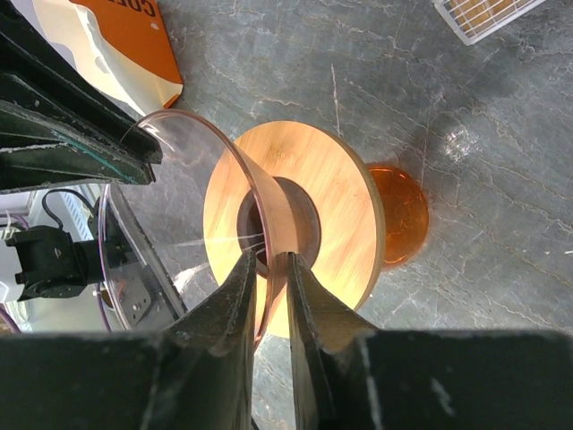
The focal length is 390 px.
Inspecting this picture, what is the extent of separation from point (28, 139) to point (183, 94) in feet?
1.093

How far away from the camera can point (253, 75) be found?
400 mm

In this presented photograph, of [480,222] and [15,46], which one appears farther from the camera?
[480,222]

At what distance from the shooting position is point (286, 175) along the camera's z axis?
8.16 inches

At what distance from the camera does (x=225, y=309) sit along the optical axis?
0.296 feet

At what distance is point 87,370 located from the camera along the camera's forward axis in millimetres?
32

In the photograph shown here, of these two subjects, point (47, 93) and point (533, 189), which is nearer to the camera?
point (47, 93)

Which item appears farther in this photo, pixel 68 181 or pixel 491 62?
pixel 491 62

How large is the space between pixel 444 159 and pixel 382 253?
0.144 meters

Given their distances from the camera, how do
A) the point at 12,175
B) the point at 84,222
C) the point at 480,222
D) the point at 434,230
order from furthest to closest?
the point at 84,222
the point at 434,230
the point at 480,222
the point at 12,175

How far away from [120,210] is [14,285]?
334mm

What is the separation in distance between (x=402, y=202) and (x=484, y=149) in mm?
70

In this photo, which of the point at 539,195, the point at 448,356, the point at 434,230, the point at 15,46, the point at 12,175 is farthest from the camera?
the point at 434,230

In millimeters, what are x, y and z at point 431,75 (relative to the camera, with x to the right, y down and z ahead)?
(110, -106, 294)

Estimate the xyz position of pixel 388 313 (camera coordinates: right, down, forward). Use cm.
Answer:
(8.6, 8.4, 32.9)

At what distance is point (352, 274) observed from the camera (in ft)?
0.612

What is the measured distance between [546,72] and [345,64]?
15.0 centimetres

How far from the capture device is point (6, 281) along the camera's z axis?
0.422m

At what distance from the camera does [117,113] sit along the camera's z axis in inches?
6.69

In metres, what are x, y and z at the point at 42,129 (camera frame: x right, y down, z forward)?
(-0.099, -0.035, 0.154)

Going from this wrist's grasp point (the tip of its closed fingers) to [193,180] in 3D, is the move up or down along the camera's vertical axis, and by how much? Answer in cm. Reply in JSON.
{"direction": "up", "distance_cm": 3.6}

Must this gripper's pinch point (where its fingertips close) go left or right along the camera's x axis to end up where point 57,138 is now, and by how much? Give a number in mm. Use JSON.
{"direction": "left", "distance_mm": 90}

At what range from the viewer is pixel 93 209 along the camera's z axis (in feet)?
1.956

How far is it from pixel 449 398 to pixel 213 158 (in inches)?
6.51

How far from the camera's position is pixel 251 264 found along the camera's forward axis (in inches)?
5.07

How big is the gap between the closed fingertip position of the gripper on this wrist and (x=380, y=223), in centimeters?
6.1

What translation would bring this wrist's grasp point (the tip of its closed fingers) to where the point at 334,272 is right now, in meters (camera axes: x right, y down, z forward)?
(0.029, 0.011, 0.043)
